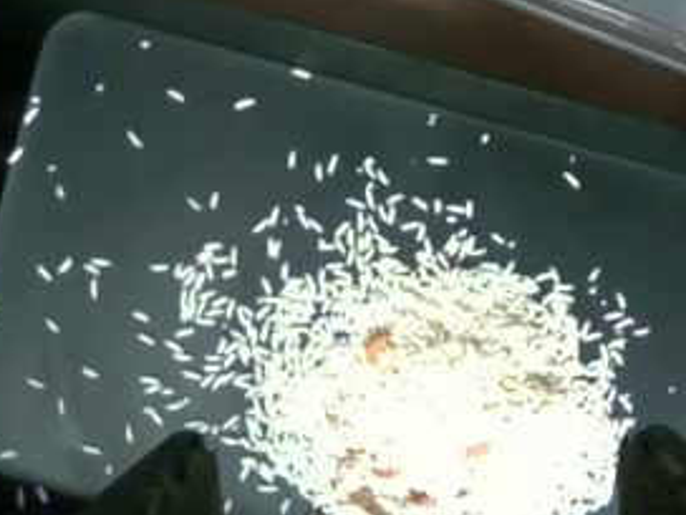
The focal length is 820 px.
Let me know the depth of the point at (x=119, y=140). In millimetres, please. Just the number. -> 275
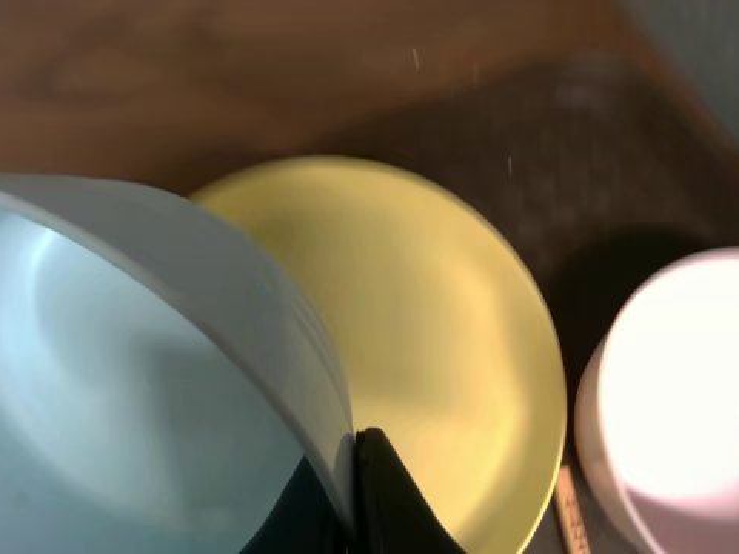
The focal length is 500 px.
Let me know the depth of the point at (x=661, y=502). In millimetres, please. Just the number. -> 191
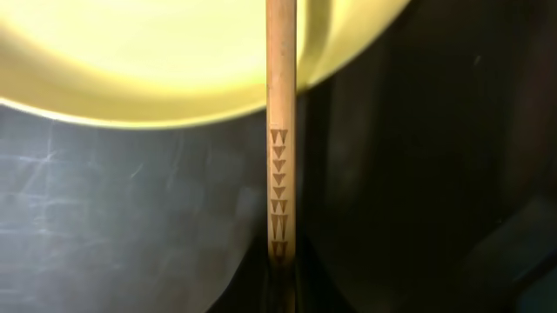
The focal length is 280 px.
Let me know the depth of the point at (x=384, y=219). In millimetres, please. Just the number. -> 112
